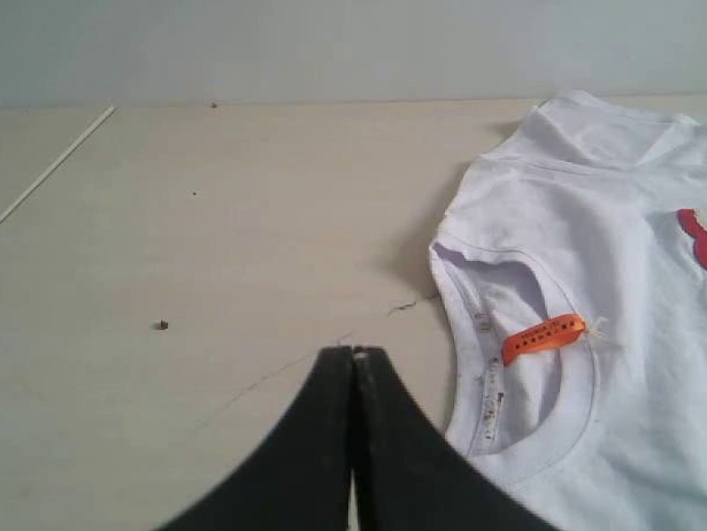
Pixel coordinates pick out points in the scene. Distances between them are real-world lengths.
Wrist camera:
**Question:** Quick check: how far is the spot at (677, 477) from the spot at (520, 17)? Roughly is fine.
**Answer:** About 48 centimetres

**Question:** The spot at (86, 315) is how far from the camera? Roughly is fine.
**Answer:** About 40 centimetres

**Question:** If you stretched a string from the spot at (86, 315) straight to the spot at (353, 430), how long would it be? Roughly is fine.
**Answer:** About 35 centimetres

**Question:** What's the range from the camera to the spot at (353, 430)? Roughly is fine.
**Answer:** About 10 centimetres

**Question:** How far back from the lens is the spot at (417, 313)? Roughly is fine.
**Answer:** About 38 centimetres

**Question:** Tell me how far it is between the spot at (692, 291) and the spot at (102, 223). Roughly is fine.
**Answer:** About 46 centimetres

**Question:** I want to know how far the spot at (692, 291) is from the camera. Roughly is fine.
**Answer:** About 38 centimetres

